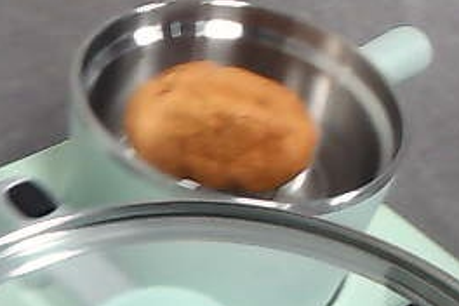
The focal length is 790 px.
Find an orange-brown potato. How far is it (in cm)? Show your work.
Location: (226, 127)
Edge pixels: (131, 99), (312, 154)
Size in the image = √((312 - 131)² + (154 - 99)²) = 189 px
True size ≈ 8.9 cm
Distance = focal length · true size / size in the image = 790 · 8.9 / 189 = 37.2 cm
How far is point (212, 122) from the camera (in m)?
0.366
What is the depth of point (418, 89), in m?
0.651
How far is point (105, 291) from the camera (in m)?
0.335
